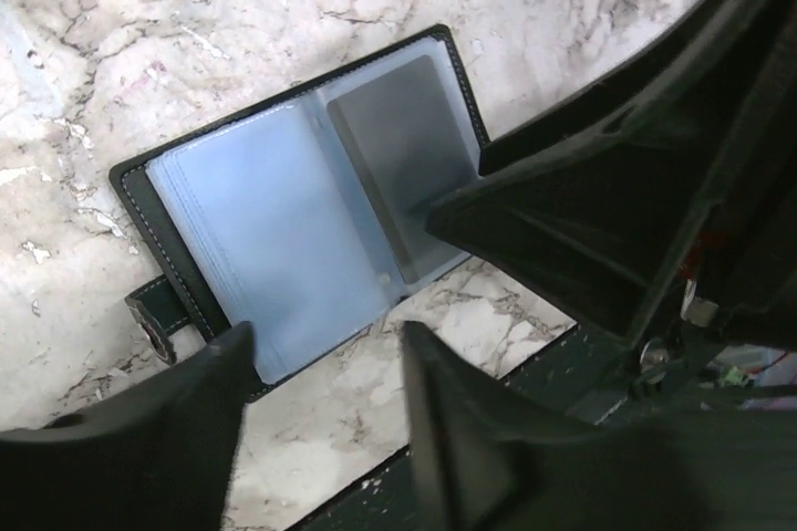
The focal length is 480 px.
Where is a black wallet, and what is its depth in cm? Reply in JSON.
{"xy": [279, 201], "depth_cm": 18.5}
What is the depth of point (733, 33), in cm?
9.2
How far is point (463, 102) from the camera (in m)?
0.217
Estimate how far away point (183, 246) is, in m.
0.174
